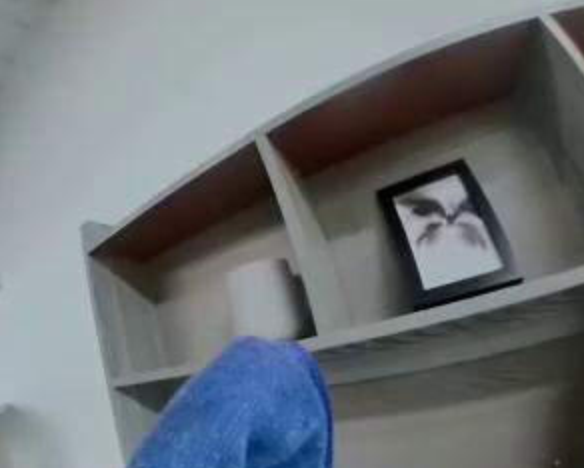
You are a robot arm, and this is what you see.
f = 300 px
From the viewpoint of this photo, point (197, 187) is 36.5 centimeters away.
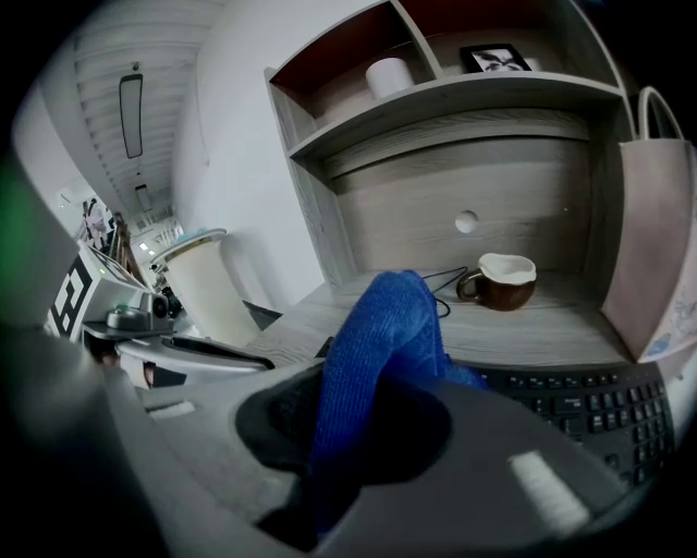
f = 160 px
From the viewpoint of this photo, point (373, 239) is 43.7 centimeters away.
